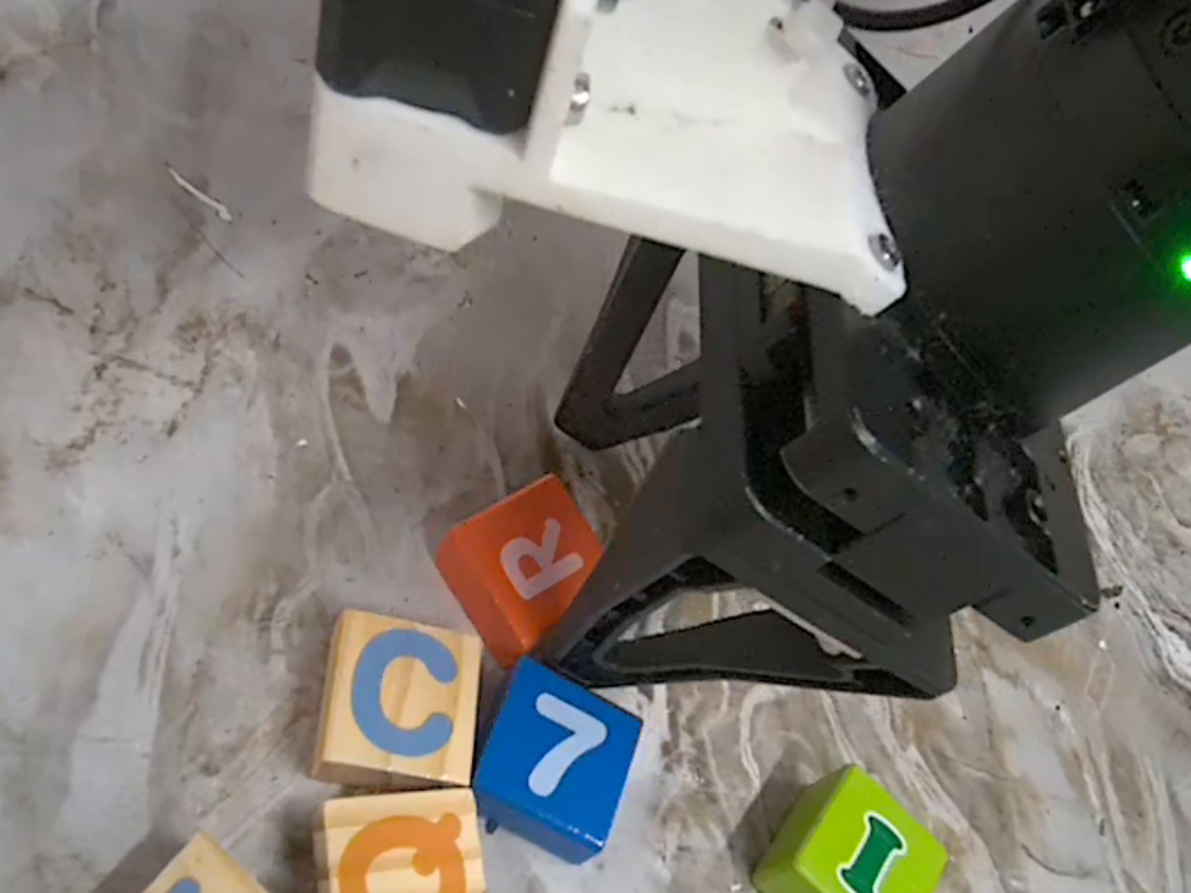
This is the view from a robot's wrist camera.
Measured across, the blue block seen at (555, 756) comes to 2.9 centimetres.
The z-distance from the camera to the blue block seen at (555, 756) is 24.1 centimetres.
